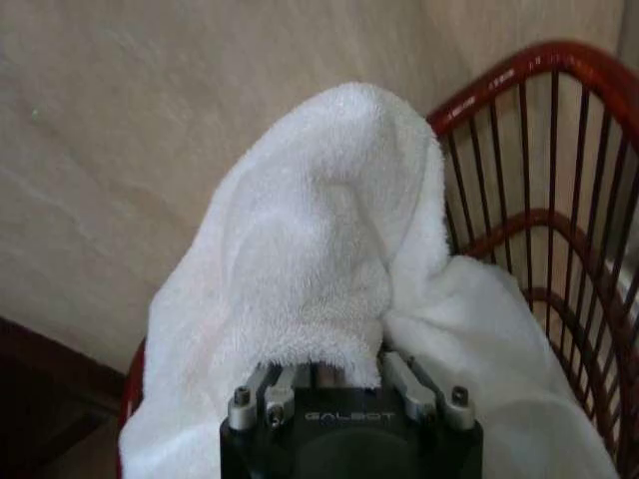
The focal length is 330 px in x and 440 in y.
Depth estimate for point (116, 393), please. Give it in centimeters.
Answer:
35.2cm or so.
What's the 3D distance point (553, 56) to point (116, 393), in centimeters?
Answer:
It's about 46.0cm.
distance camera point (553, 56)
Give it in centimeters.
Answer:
Point (553, 56) sits about 22.4cm away.
